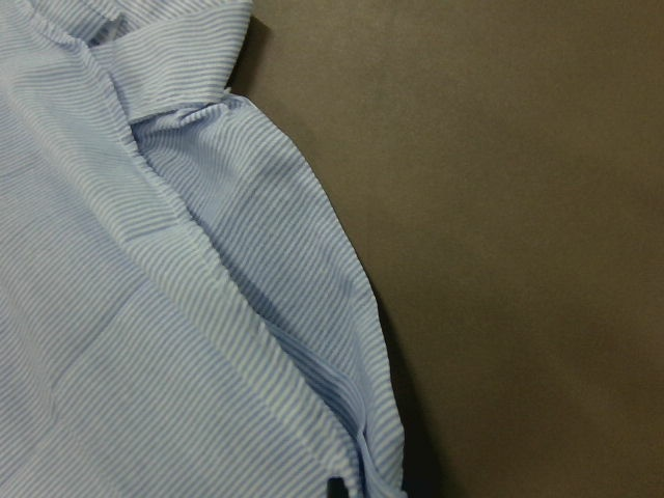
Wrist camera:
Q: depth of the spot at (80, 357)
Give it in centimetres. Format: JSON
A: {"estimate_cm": 19.4}
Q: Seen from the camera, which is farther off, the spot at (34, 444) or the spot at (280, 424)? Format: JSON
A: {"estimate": "spot at (34, 444)"}
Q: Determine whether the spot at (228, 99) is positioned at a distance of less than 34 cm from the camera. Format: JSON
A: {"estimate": true}
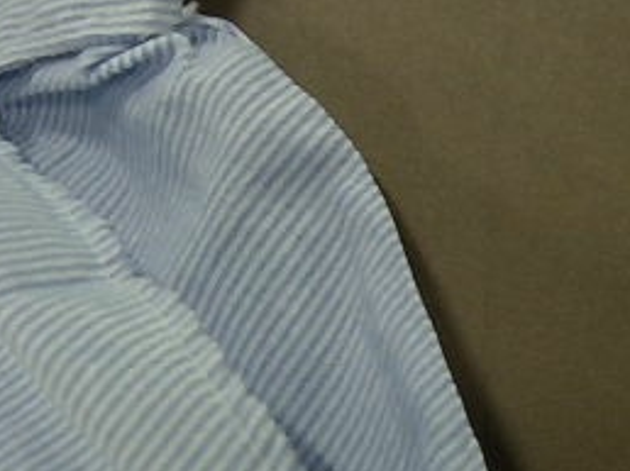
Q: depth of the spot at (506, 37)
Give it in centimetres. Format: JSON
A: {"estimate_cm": 21.1}
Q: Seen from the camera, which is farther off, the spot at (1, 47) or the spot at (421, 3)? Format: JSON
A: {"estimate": "spot at (1, 47)"}
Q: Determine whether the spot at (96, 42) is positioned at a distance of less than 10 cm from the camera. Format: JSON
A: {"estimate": false}
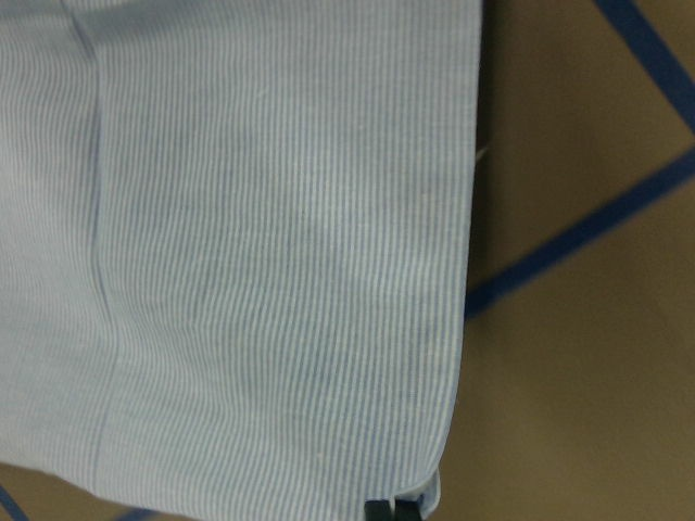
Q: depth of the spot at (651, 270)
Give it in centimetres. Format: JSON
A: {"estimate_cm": 19.0}
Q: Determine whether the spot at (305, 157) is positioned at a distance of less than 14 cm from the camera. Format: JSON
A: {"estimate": false}
